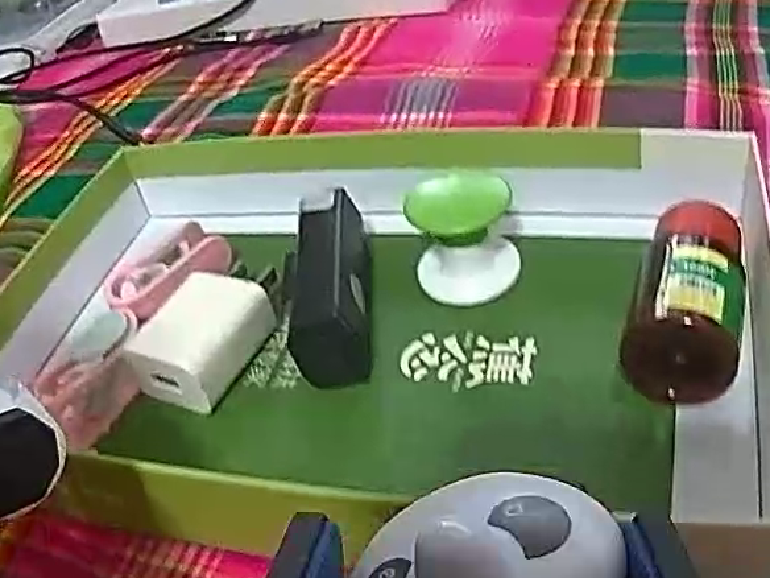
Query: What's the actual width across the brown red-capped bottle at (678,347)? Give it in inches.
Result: 1.1 inches
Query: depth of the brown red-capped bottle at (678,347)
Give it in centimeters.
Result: 19.9 centimeters
